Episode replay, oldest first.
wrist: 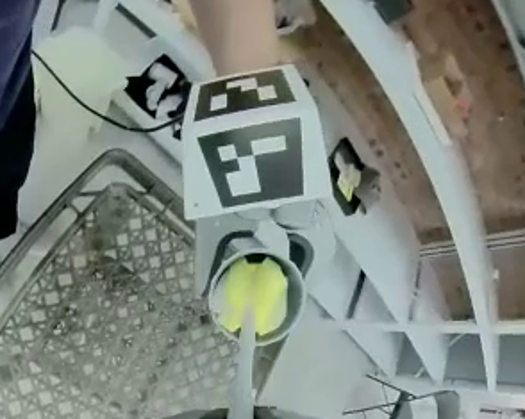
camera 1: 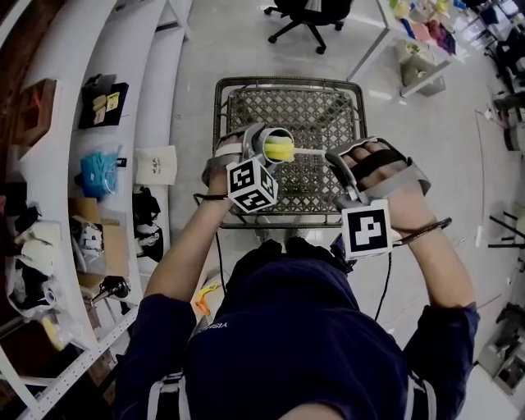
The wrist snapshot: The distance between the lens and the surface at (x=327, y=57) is 1.27 m.
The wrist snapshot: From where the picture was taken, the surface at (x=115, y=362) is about 0.40 m away.
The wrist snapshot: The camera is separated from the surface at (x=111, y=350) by 0.41 m.
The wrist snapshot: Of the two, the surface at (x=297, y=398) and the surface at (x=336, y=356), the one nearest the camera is the surface at (x=297, y=398).
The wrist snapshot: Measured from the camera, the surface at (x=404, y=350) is 2.02 m away.
